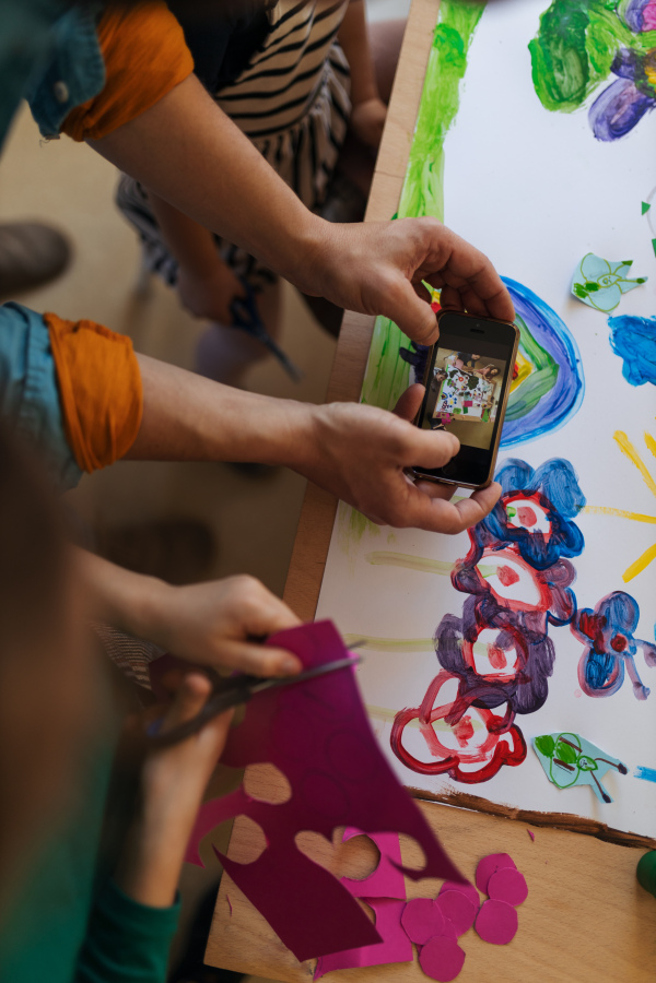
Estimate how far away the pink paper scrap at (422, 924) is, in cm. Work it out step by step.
Edges: (421, 898), (421, 945)
True span: about 3.9 cm
Apparent span = 945 - 898 = 47 px
Focal length: about 630 px
Distance from the camera = focal length * true span / apparent span = 630 * 3.9 / 47 = 52.3 cm
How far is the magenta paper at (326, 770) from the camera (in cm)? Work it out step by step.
Edges: (249, 699), (375, 944)
True span: about 18.0 cm
Apparent span = sqrt((375 - 249)^2 + (944 - 699)^2) = 276 px
Distance from the camera = focal length * true span / apparent span = 630 * 18.0 / 276 = 41.1 cm
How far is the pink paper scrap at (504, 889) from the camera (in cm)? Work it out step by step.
Edges: (487, 887), (527, 887)
True span: about 3.4 cm
Apparent span = 527 - 487 = 40 px
Distance from the camera = focal length * true span / apparent span = 630 * 3.4 / 40 = 53.5 cm
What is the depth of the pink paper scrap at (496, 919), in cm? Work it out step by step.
Edges: (495, 899), (495, 944)
True span: about 3.7 cm
Apparent span = 944 - 899 = 45 px
Distance from the camera = focal length * true span / apparent span = 630 * 3.7 / 45 = 51.8 cm
